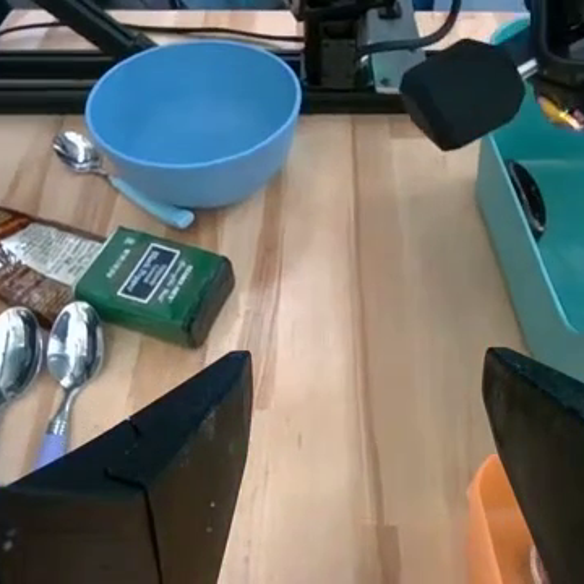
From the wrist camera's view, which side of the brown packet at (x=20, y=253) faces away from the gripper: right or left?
left

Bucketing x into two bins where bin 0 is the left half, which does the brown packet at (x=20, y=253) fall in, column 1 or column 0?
column 0

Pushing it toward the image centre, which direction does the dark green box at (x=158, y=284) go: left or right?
right

